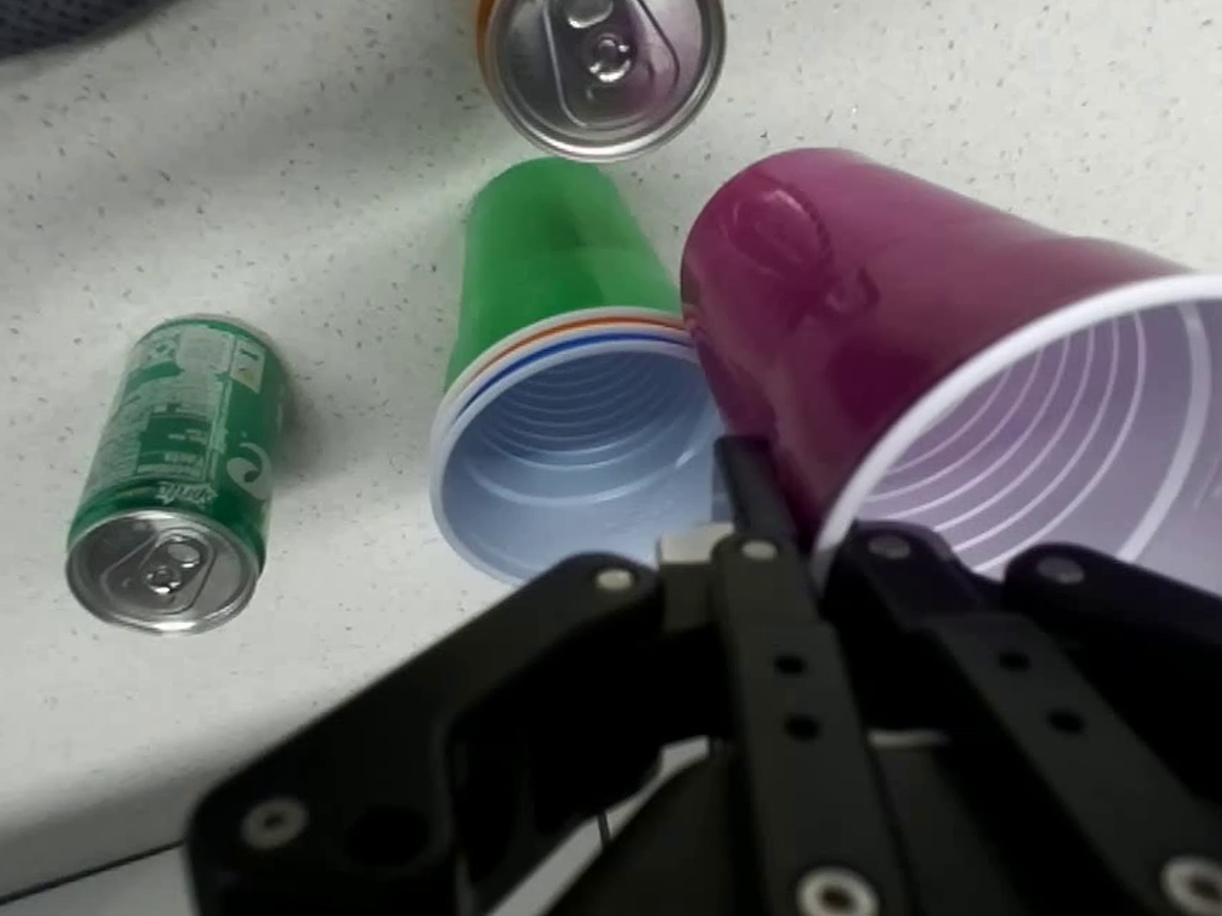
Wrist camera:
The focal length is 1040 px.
Question: Work out how long the small green can @ x=169, y=521 is. (Unit: m)
Answer: 0.112

Question: How far is the magenta cup @ x=1201, y=467 to the small green can @ x=169, y=521? (Unit: m)
Answer: 0.260

